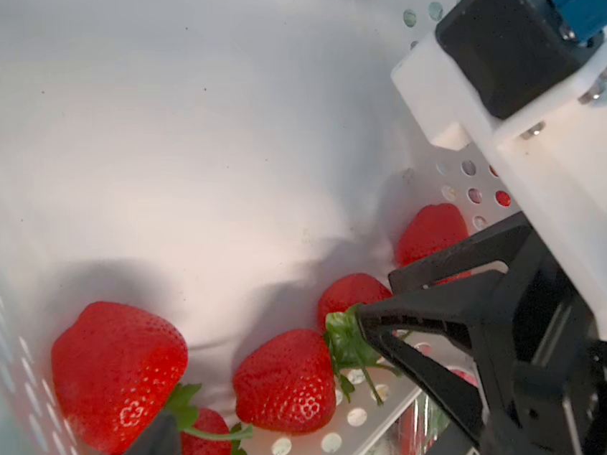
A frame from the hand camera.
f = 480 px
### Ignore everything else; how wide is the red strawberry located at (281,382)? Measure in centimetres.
around 4 cm

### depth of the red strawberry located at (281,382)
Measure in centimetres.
around 19 cm

